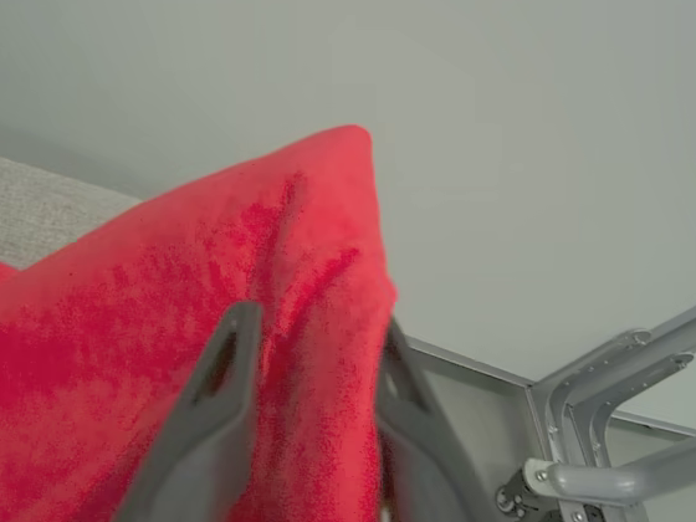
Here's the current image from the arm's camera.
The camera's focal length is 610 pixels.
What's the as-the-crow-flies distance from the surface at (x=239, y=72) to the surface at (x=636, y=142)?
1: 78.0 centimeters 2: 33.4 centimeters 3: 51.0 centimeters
2: 33.4 centimeters
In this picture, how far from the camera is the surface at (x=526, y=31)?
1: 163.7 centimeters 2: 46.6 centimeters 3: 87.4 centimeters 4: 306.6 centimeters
2: 46.6 centimeters
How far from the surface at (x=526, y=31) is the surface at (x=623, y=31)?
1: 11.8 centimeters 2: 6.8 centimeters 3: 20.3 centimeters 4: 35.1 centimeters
2: 6.8 centimeters
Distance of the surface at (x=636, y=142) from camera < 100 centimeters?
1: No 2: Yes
2: Yes
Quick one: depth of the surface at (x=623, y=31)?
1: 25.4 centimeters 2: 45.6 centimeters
2: 45.6 centimeters
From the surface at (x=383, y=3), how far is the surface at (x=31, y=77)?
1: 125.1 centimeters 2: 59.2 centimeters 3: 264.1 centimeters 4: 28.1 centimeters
4: 28.1 centimeters
